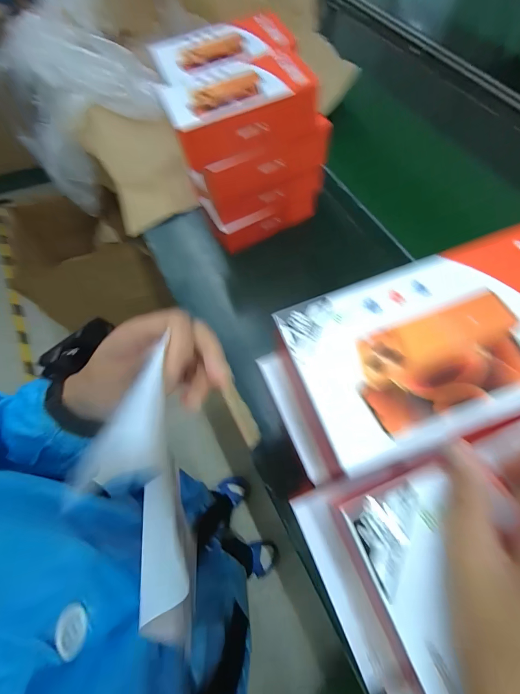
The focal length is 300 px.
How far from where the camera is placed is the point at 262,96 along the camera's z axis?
1.159 ft

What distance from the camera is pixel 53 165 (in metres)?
0.88

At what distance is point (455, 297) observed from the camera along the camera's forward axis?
0.17 metres

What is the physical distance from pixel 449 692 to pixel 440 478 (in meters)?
0.07

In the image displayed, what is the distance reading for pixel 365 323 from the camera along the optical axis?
6.67 inches

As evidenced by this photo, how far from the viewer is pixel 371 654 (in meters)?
0.16

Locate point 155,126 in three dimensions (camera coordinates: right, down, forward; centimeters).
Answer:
(-25.2, -53.3, 73.0)

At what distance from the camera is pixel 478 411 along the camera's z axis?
5.77 inches

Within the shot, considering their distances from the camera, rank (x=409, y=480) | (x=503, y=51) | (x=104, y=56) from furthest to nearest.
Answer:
1. (x=503, y=51)
2. (x=104, y=56)
3. (x=409, y=480)

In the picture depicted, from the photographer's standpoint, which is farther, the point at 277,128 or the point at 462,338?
the point at 277,128

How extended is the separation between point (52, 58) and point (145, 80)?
0.29 metres

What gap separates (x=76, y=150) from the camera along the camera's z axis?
84.1 cm

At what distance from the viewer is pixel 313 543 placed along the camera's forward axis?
182mm

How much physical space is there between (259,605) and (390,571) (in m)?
1.06

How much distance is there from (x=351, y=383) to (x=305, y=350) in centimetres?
3.0

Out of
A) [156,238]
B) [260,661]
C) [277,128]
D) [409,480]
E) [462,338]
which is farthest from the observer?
[260,661]

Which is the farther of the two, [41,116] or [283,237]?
[41,116]

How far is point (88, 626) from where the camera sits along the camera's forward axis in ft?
0.52

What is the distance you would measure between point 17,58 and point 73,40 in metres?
0.15

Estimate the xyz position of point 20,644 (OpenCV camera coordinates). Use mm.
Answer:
(-106, 131, 134)

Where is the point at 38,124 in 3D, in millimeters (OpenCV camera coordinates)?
(-632, -634, 860)

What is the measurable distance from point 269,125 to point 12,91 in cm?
94.4

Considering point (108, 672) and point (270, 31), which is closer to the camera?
point (108, 672)
